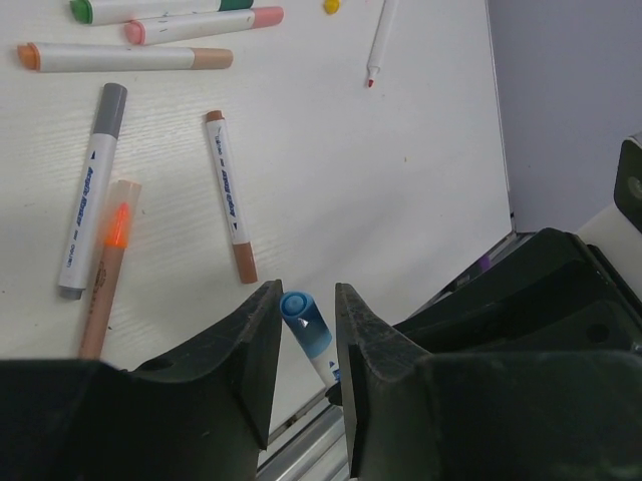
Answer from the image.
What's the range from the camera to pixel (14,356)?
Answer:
It's roughly 197 millimetres from the lens.
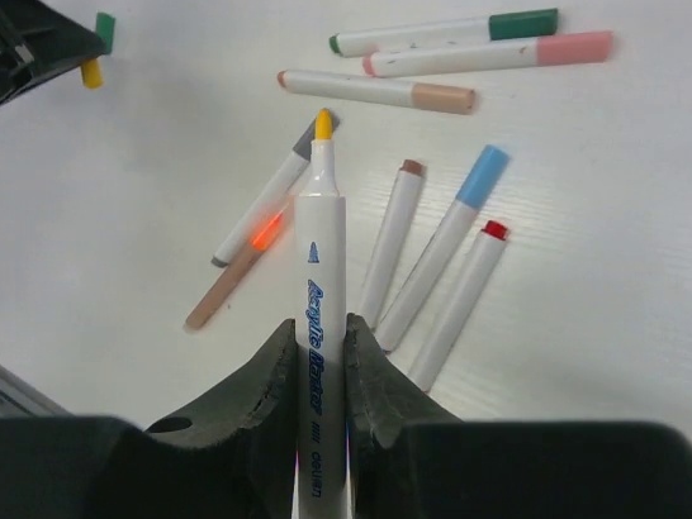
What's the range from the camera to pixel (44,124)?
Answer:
It's roughly 446 millimetres from the lens.
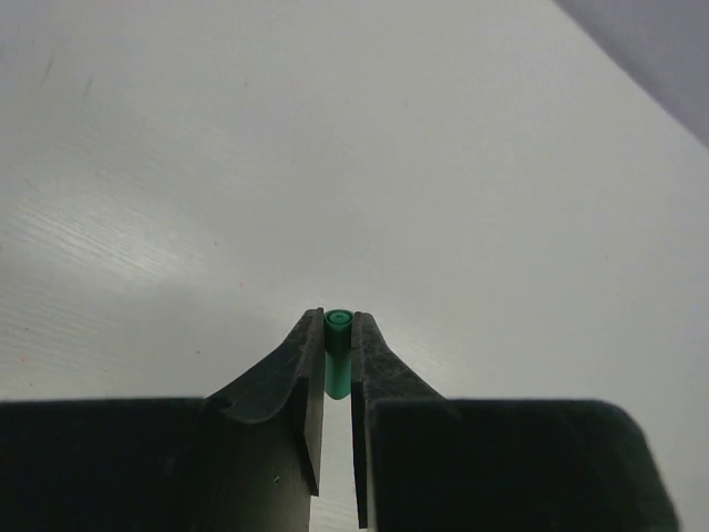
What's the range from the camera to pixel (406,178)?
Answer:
It's roughly 343 millimetres from the lens.
